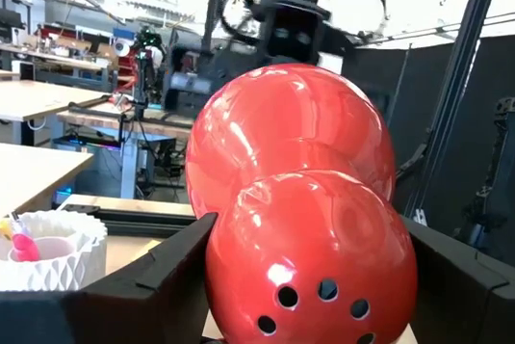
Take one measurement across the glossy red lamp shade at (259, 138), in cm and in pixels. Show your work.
Actual span ≈ 7.7 cm
Edge pixels: (188, 144), (386, 128)
Apparent span = √((386 - 188)² + (144 - 128)²) = 199 px
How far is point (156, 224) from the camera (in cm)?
62.0
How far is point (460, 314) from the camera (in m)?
0.067
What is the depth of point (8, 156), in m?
0.901
